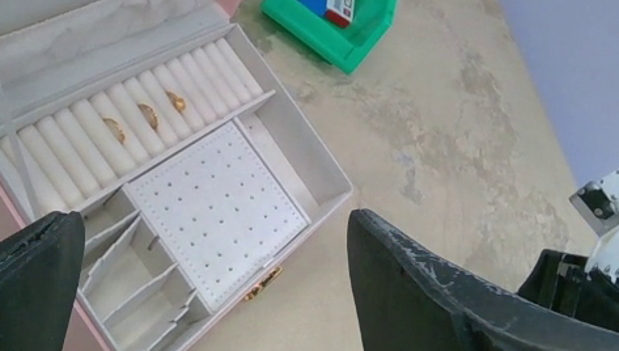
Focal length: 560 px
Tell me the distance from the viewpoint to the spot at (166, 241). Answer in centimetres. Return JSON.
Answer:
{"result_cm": 34.6}
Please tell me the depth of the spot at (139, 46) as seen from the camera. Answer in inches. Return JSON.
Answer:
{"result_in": 15.0}
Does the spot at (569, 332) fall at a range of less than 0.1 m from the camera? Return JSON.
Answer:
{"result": true}
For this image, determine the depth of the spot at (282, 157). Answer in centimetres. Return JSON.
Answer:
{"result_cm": 47.5}
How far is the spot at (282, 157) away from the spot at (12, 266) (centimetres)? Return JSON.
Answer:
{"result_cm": 37.9}
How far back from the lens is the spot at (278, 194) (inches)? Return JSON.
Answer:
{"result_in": 16.4}
